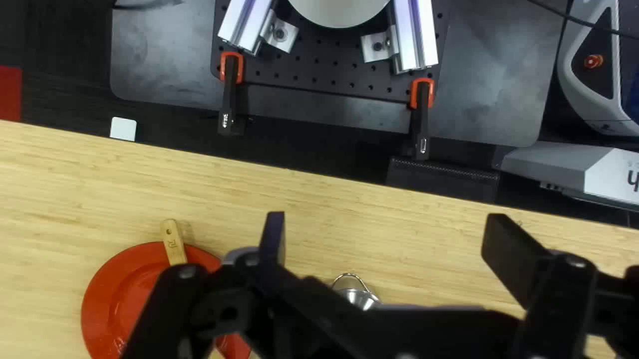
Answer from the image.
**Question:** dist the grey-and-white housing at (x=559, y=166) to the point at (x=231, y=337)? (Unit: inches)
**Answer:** 44.3 in

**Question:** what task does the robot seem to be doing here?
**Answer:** It looks like tabletop handling of kitchen-type items, but the exact task isn't clear.

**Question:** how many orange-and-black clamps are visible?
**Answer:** There are two.

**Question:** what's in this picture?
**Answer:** A wrist-camera view of a light wooden tabletop with a red plate, a wooden-handled item and a small shiny metal object, with black gripper fingers in front and a clamped metal base beyond the table edge.

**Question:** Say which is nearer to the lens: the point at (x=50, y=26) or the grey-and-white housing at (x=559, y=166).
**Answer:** the grey-and-white housing at (x=559, y=166)

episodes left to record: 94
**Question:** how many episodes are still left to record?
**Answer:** There are 94 episodes left to record.

